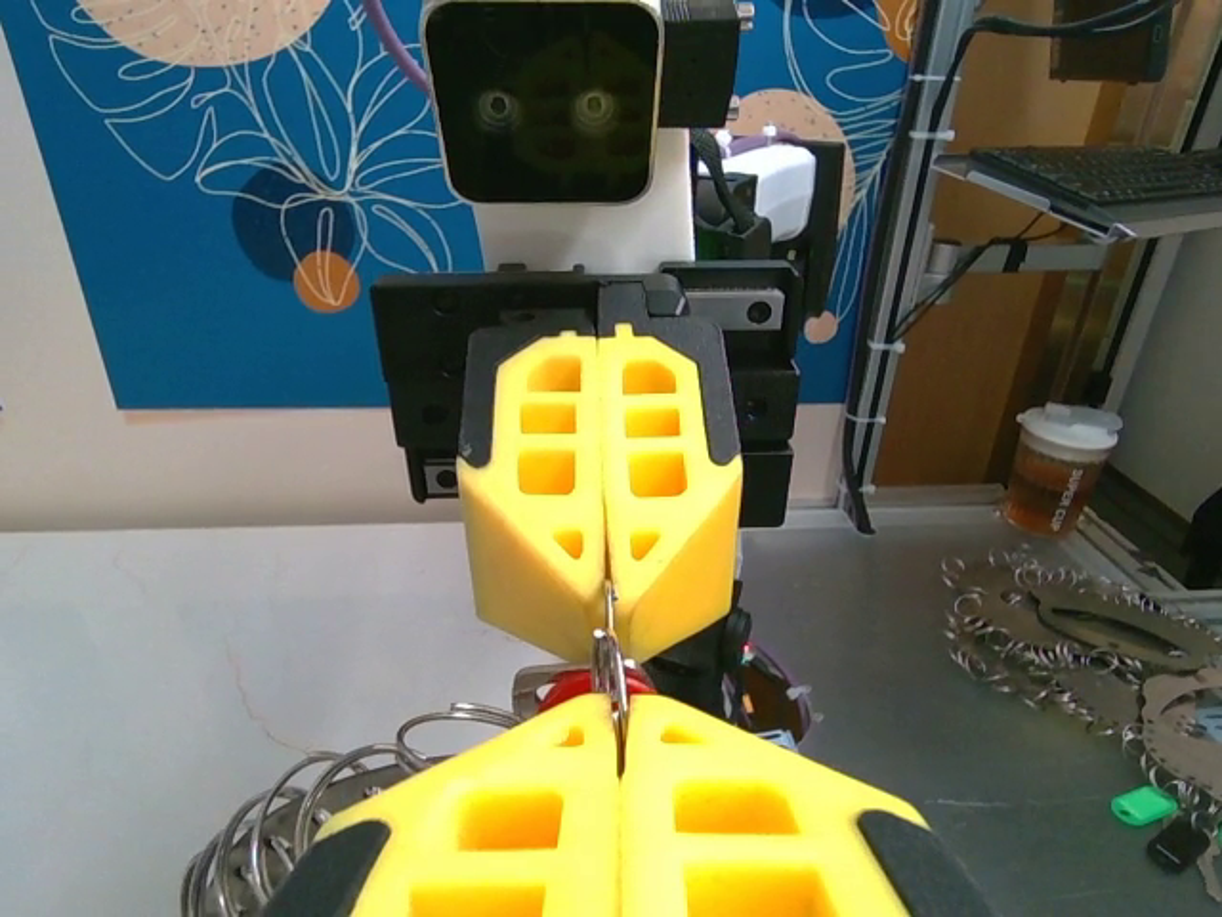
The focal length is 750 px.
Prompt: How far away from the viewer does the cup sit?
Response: 30.7 inches or so.

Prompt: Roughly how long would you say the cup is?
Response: Best guess, 5.7 inches.

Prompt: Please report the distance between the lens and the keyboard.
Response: 25.1 inches from the camera.

